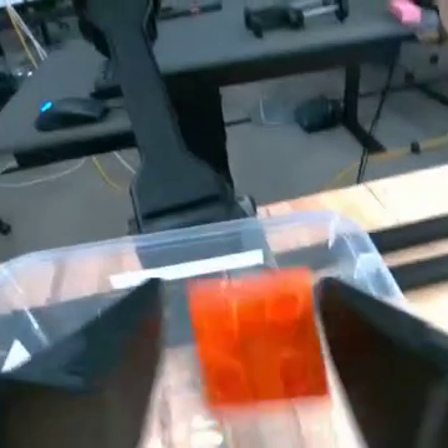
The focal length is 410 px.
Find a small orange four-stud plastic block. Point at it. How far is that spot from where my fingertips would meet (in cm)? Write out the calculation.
Where the fingertips would meet: at (246, 292), depth: about 10.9 cm
Small orange four-stud plastic block: at (254, 324), depth: about 9.7 cm
Ahead = object depth - fingertip depth = 9.7 - 10.9 = -1.2 cm
Right of the fingertips: about 0.1 cm
Down from the fingertips: about 0.5 cm
Straight-line distance = sqrt(ahead^2 + right^2 + down^2) = sqrt((-1.2)^2 + 0.1^2 + 0.5^2) = 1.3 cm
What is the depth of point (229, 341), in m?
0.098
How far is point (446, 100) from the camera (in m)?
2.479
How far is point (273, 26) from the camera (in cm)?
66.0
